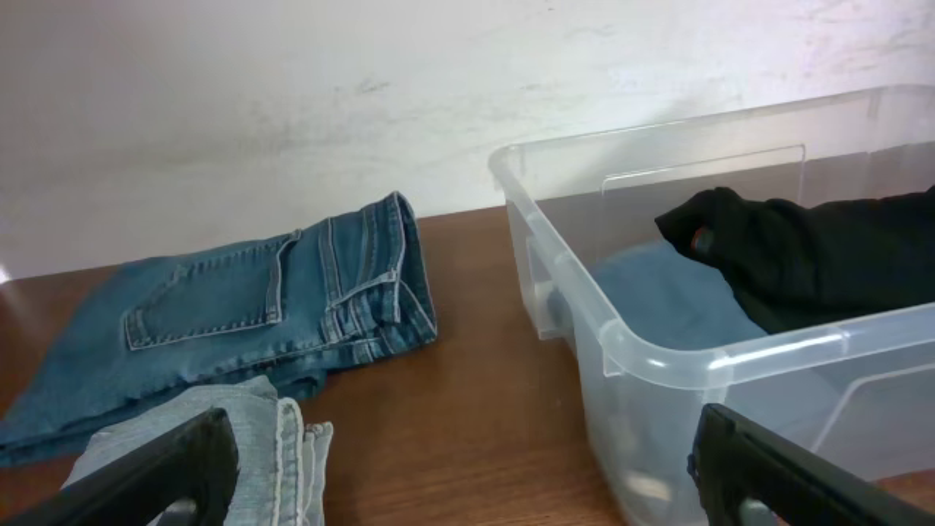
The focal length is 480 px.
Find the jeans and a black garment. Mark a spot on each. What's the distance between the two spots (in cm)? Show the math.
Jeans: at (294, 306), depth ≈ 38.9 cm
Black garment: at (826, 263), depth ≈ 33.0 cm
Offset in the image plane ≈ 39.6 cm
Depth offset = 38.9 - 33.0 = 5.9 cm
Distance = sqrt(offset in the image plane^2 + depth offset^2) = sqrt(39.6^2 + 5.9^2) = 40.0 cm
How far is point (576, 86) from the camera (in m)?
0.587
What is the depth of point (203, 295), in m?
0.438
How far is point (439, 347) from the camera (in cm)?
39.3
